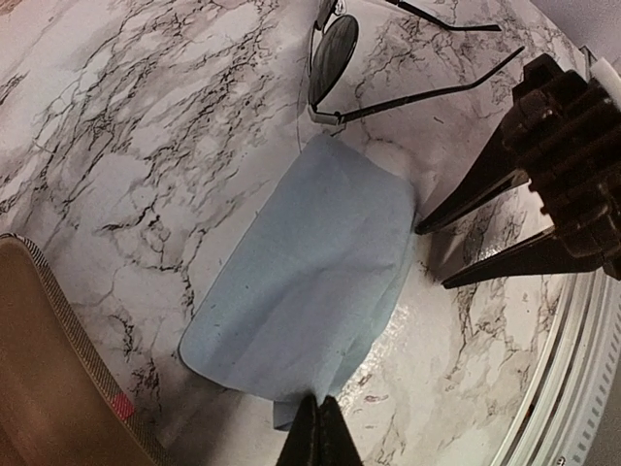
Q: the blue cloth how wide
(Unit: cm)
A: 8.0 centimeters or so.
